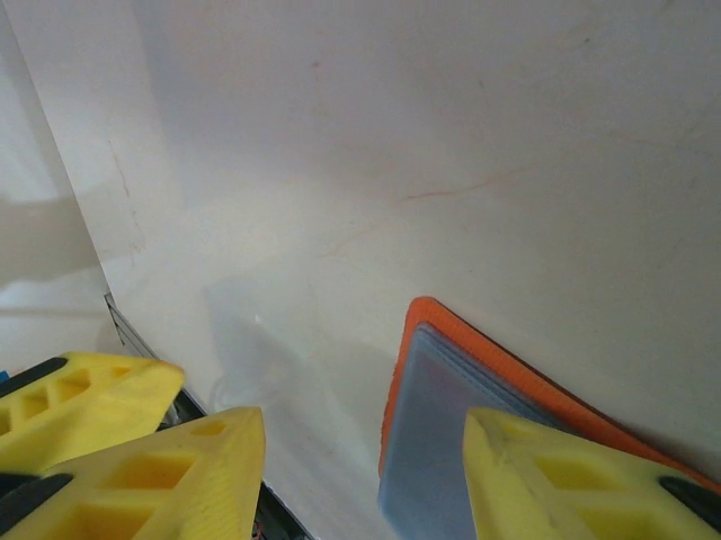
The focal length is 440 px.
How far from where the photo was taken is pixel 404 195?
0.114 metres

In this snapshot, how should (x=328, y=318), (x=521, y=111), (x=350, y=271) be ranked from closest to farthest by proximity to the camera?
1. (x=521, y=111)
2. (x=350, y=271)
3. (x=328, y=318)

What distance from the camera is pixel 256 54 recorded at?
0.453 feet

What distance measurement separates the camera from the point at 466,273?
10.8cm

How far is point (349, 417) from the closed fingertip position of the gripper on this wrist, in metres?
0.094

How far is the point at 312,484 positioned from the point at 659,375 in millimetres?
214

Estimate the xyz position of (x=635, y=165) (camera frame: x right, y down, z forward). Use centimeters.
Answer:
(4.6, -1.7, 7.3)

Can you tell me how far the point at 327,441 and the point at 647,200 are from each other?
0.581ft

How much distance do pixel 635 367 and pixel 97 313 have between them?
24.45 inches

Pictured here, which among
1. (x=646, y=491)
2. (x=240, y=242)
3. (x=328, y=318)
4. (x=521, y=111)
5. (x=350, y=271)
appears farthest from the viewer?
(x=240, y=242)

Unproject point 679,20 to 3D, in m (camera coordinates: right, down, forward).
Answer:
(0.045, -0.035, 0.062)

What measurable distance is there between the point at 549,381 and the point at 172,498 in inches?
3.22

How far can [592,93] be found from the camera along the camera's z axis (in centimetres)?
7.4

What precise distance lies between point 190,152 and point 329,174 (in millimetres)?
101

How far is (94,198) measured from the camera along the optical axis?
1.303 ft

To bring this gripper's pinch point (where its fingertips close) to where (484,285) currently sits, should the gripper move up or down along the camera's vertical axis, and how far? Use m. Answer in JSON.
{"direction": "up", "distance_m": 0.030}

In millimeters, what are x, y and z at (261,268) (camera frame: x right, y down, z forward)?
(-42, -1, 192)

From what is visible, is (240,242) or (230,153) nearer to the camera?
(230,153)

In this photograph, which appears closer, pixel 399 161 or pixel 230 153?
pixel 399 161

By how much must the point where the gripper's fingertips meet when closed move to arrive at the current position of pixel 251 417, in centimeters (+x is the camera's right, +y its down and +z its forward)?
(-2.2, -0.5, -0.9)

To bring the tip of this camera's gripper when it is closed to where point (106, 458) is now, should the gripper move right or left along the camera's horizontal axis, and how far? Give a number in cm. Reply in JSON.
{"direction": "left", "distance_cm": 4.1}

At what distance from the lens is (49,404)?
0.144m

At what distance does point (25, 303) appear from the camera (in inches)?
19.97

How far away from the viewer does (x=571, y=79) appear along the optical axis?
75mm

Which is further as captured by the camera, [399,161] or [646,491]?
[399,161]

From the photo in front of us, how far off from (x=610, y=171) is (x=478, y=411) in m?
0.050

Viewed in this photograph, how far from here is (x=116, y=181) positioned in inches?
12.60
